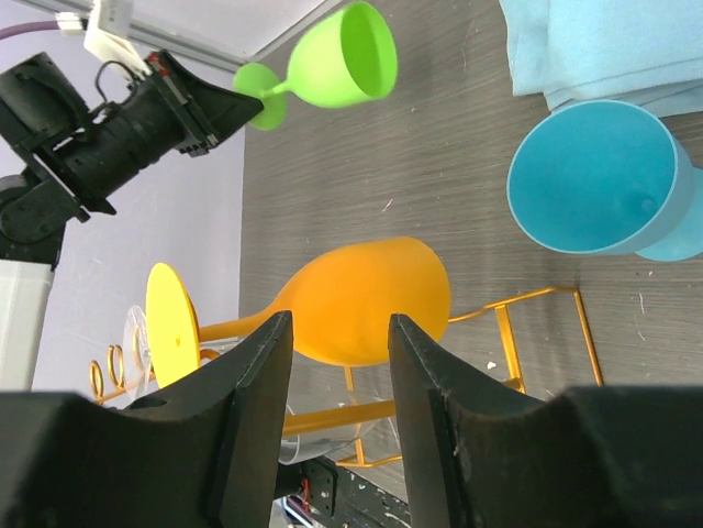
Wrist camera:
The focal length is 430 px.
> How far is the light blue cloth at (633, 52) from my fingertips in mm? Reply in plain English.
Something like 319 mm.
